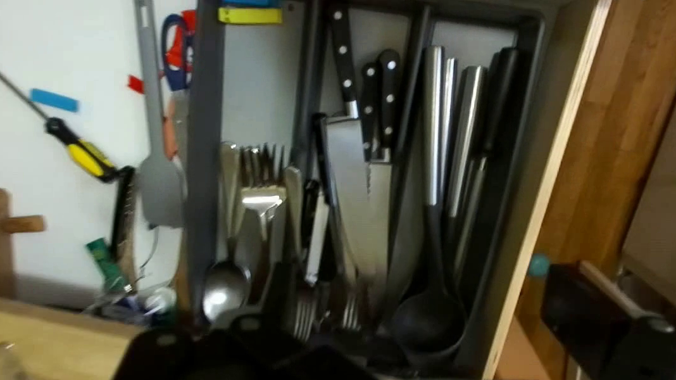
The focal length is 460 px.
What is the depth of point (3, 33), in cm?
53.8
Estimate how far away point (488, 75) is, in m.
0.48
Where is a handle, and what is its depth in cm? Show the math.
Position in the image: (390, 57)
Edges: (388, 49), (388, 160)
Span in the image = 160 - 49 = 111 px
Real span ≈ 11.4 cm
Distance from the camera = focal length · real span / span in the image = 460 · 11.4 / 111 = 47.2 cm
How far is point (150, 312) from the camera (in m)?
0.59
